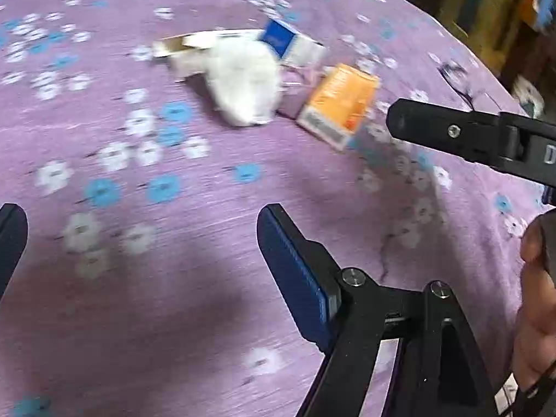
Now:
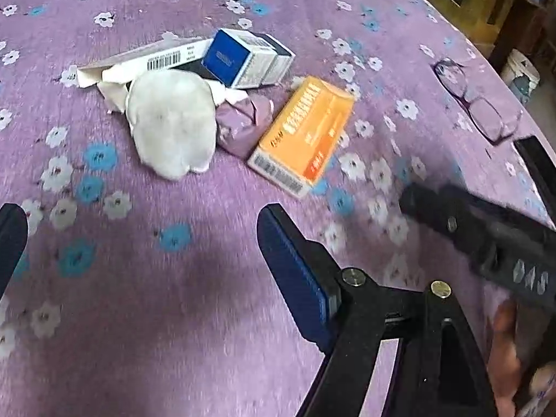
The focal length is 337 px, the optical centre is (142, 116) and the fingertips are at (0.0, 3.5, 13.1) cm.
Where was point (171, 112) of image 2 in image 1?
[247, 65]
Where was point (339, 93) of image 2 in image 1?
[365, 76]
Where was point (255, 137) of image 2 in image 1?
[304, 98]
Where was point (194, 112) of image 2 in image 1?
[264, 66]
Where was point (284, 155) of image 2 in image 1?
[328, 111]
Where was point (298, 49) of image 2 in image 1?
[327, 47]
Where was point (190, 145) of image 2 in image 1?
[261, 93]
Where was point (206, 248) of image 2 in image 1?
[274, 181]
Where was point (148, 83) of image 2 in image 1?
[226, 44]
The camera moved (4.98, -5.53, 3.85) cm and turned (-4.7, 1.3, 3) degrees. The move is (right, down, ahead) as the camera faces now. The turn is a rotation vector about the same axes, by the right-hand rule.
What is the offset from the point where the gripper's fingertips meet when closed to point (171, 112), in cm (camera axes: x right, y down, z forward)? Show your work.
Match in image 1: (247, 65)
Lens distortion: small
Without the rotation = (247, 65) rotated by (4.7, -1.3, -3) degrees = (237, 31)
Shift in y = 31 - 112 = -81 px
Pixels from centre = 31 - 116 = -85 px
Depth = (focal length × move down - pixels from centre × move ahead) / shift = (337 × (-5.53) - (-85) × 3.85) / (-81) = (-1863.61 - (-327.25)) / (-81) = -1536.36 / (-81) = 19.0 cm
Right of the camera = (x - centre x) × depth / focal length = (171 - 142) × 19.0 / 337 = 1.6 cm
Down from the camera = (y - centre y) × depth / focal length = (112 - 116) × 19.0 / 337 = -0.2 cm
Offset = (right, down, depth) - fingertips = (1.6, -0.2, 19.0) - (0.0, 3.5, 13.1) = (1.6, -3.7, 5.9) cm
Between the fingers? no
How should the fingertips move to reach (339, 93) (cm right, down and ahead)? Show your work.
Match in image 1: (365, 76)
Lens distortion: too large to triangulate
Estimated depth ≈ 23.9 cm
Right of the camera ≈ 16.0 cm
Down from the camera ≈ -1.9 cm
Offset = (right, down, depth) - fingertips = (16.0, -1.9, 23.9) - (0.0, 3.5, 13.1) = (16.0, -5.4, 10.8) cm
Between the fingers? no
